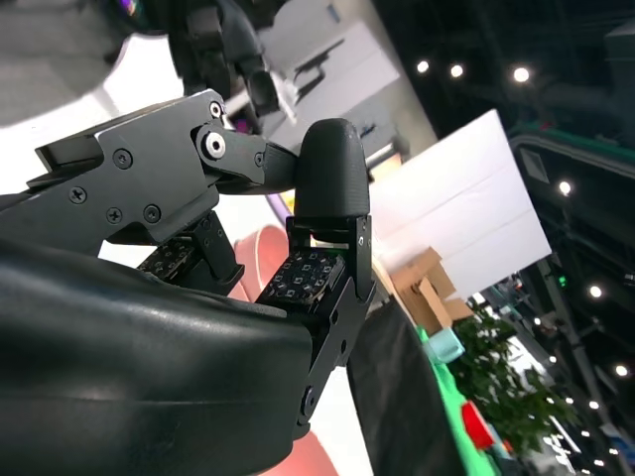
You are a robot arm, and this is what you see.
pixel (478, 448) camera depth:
0.8 meters
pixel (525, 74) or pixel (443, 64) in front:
Pixel (525, 74)
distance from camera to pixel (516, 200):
2.4 meters
